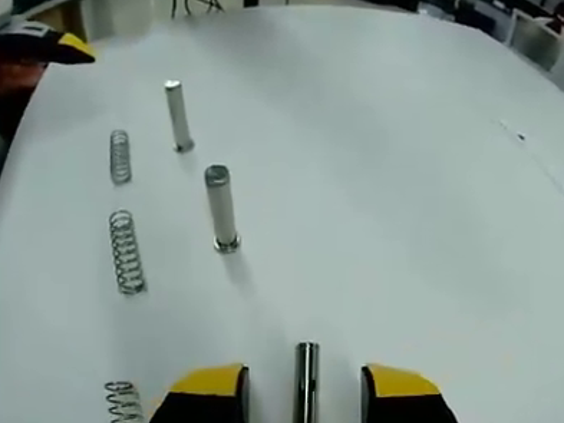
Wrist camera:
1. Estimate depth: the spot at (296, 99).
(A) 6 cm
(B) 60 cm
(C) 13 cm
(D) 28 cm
D
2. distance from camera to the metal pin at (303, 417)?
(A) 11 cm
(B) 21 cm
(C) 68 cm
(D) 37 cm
A
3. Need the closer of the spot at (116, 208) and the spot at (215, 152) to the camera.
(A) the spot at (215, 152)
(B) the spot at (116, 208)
B
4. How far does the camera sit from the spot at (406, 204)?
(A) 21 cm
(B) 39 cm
A
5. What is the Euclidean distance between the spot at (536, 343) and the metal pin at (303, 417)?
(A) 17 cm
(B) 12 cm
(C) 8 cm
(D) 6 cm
A
